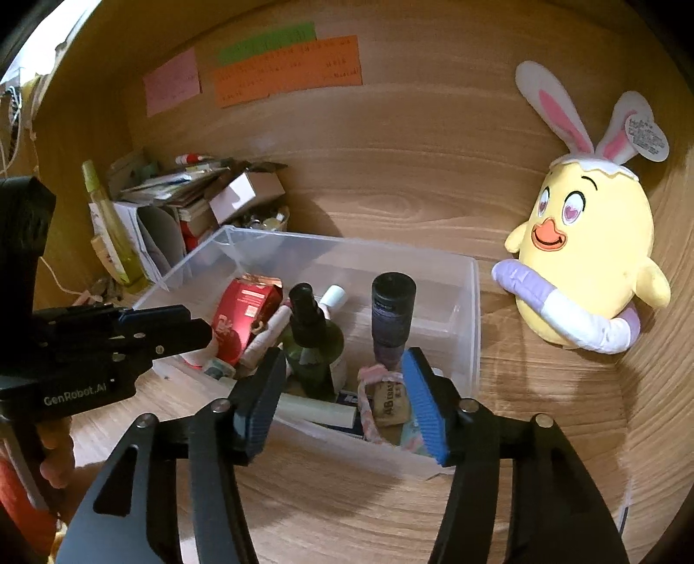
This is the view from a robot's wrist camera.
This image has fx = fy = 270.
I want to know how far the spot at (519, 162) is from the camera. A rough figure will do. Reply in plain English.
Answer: That's 23 centimetres.
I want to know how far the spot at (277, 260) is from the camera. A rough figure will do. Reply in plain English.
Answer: That's 27 centimetres.
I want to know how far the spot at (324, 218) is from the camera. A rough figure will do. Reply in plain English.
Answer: That's 36 centimetres.
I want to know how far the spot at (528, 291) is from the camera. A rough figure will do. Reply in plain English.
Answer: That's 17 centimetres.
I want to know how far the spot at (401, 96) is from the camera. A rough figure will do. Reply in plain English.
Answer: That's 23 centimetres.
